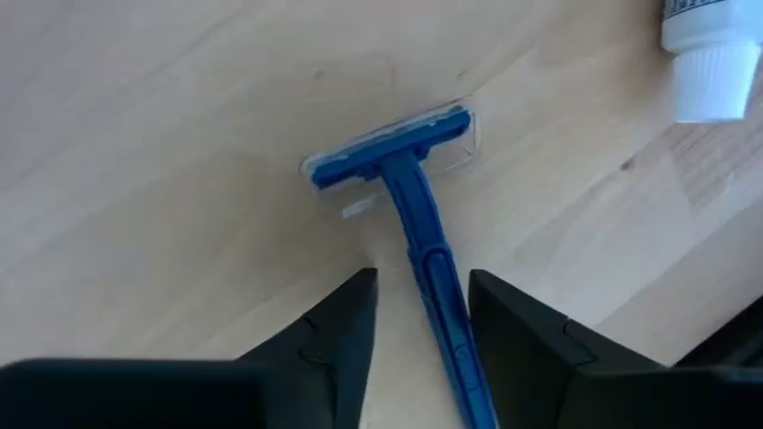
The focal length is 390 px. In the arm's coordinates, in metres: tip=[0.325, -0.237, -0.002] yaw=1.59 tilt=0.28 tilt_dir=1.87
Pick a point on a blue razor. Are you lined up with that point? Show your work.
Blue razor: pixel (410, 204)
Going straight down, the gripper lands at: (420, 285)
Offset right in the image ≈ -0.006 m
Offset up in the image ≈ 0.026 m
Image right, in the arm's axes = (cos(yaw), sin(yaw)) = (cos(1.59), sin(1.59)) = (-0.019, 1.000)
Image up, in the arm's axes = (-sin(yaw), cos(yaw)) = (-1.000, -0.019)
Move = offset right · image right + offset up · image up = -0.006 · (-0.019, 1.000) + 0.026 · (-1.000, -0.019) = (-0.026, -0.006) m
New position = tip + move = (0.325, -0.237) + (-0.026, -0.006) = (0.299, -0.243) m
Length of the move = √((-0.026)² + (-0.006)²) = 0.027 m
Lined up (within 0.02 m)? 0.027 ≥ 0.02, so no
